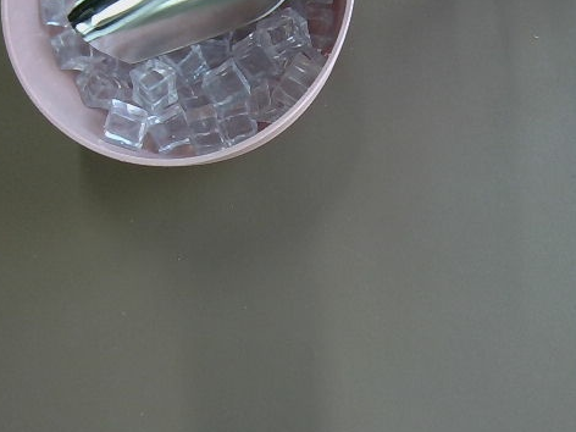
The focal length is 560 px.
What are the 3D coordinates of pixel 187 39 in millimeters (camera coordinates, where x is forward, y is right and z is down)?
(327, -57, -101)

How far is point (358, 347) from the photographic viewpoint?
371 mm

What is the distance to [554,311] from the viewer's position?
35.4cm

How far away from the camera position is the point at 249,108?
13.37 inches

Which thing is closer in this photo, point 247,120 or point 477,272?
point 247,120

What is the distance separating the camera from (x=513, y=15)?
37.4cm

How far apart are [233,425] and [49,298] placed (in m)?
0.158

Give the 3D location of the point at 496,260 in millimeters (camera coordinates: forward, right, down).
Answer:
(362, 136, 29)

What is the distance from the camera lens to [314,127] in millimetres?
389

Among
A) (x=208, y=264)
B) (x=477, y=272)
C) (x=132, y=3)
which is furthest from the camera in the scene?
(x=208, y=264)

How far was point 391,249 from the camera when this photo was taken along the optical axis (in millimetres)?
373

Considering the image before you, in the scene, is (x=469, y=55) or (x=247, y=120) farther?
(x=469, y=55)

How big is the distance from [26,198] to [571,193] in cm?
37.7

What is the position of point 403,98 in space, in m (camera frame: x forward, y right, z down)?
(0.381, 0.078, -0.080)

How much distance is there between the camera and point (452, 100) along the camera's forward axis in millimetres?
376

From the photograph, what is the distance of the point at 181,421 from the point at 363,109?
24.6 centimetres

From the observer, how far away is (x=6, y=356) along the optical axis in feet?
1.337

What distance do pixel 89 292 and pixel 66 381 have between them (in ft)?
0.208

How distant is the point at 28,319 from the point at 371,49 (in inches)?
12.04

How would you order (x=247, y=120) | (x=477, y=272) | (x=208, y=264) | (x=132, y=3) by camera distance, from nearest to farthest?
(x=132, y=3)
(x=247, y=120)
(x=477, y=272)
(x=208, y=264)

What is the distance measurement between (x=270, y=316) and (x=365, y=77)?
0.577ft

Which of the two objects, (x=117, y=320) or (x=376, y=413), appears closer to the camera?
(x=376, y=413)

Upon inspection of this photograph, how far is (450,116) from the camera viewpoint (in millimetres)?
375
